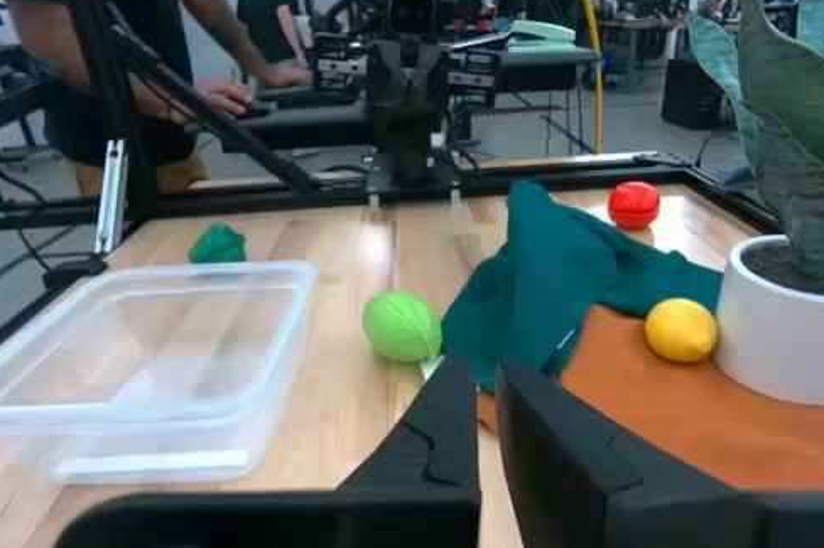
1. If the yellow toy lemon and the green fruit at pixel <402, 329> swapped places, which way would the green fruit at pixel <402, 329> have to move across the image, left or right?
Right.
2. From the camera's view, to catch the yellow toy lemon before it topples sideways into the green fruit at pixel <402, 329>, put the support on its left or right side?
Left.
